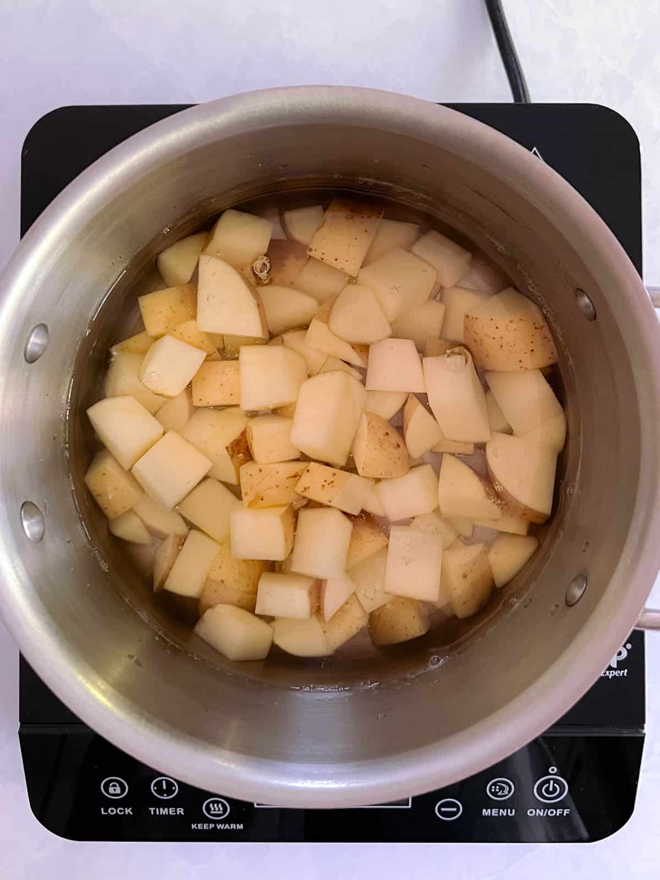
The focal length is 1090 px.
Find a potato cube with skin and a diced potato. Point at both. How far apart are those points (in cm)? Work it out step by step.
Potato cube with skin: pixel (328, 416), depth ≈ 35.4 cm
Diced potato: pixel (457, 396), depth ≈ 36.1 cm
Offset in the image plane ≈ 4.4 cm
Depth offset = 36.1 − 35.4 = 0.7 cm
Distance = √(offset in the image plane² + depth offset²) = √(4.4² + 0.7²) = 4.5 cm
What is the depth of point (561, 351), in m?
0.358
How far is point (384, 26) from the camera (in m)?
0.359
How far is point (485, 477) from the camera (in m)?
0.364
